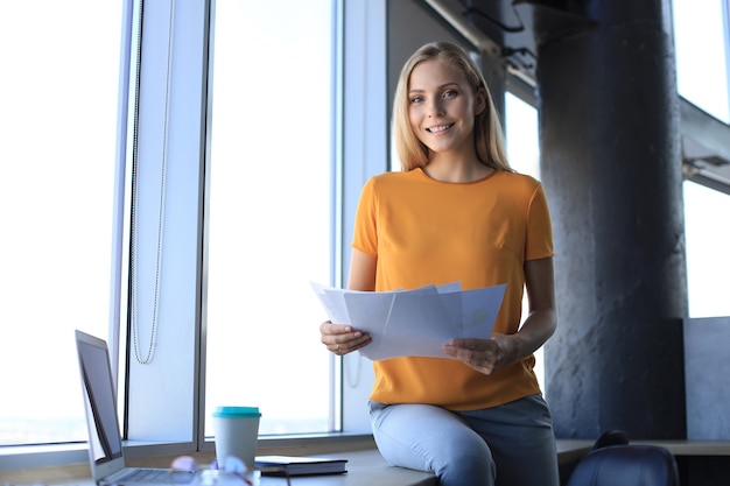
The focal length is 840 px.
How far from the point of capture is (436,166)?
2.12 metres

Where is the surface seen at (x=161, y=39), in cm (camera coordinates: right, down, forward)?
(-59, -59, 244)

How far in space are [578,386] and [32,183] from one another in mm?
2678

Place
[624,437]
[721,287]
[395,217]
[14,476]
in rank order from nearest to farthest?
[14,476] → [395,217] → [624,437] → [721,287]

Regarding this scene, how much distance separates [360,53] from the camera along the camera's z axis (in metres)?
3.60

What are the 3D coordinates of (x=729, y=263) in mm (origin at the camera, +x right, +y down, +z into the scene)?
(2018, 116, 4656)

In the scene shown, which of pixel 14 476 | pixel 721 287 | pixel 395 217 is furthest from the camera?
pixel 721 287

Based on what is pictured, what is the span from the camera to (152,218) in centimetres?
238

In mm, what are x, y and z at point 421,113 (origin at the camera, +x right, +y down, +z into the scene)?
(140, -320, 2076)

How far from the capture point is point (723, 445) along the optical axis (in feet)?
11.1

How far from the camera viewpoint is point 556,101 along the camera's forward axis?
412 cm

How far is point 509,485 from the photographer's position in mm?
1840

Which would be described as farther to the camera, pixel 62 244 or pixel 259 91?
pixel 259 91

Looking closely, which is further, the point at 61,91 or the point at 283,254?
the point at 283,254

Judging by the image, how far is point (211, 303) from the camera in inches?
104

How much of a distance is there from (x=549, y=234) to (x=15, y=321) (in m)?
1.29

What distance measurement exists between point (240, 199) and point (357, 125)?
0.92 metres

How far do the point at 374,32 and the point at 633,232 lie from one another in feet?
4.87

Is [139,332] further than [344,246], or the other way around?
[344,246]

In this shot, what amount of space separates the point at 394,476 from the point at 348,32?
7.71ft

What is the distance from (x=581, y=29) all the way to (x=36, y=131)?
9.30 ft

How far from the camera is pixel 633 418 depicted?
3.75 metres

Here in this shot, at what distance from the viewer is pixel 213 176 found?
8.83ft
